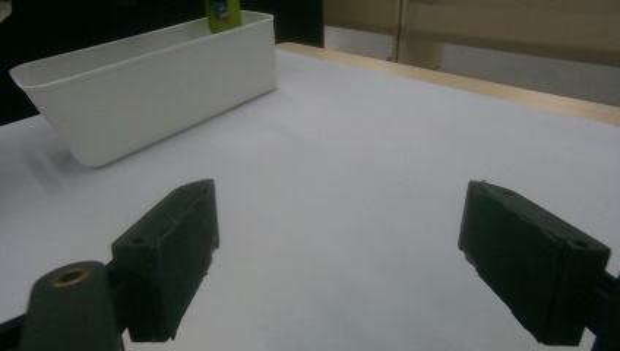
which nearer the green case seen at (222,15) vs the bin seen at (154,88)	the bin
